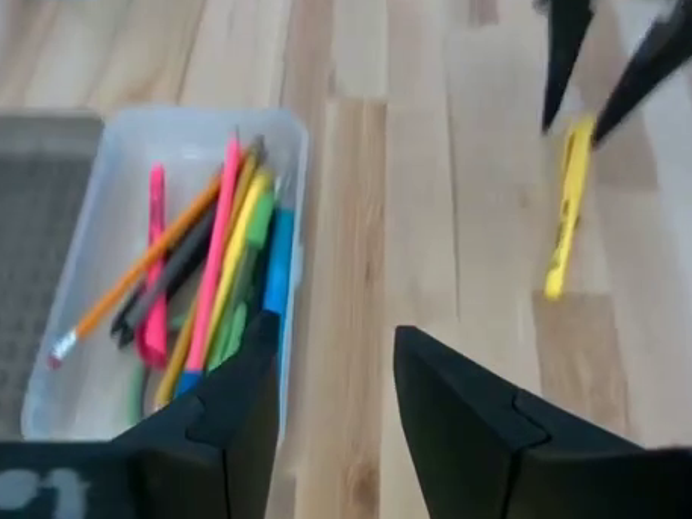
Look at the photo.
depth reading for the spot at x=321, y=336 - 11.5 inches
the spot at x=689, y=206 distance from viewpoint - 13.1 inches
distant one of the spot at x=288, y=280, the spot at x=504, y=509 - the spot at x=288, y=280
